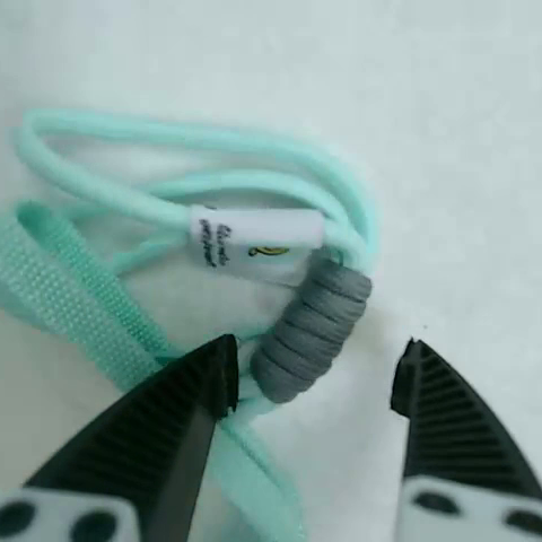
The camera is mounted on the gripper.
The physical width of the white tag comes out to 0.033 metres.
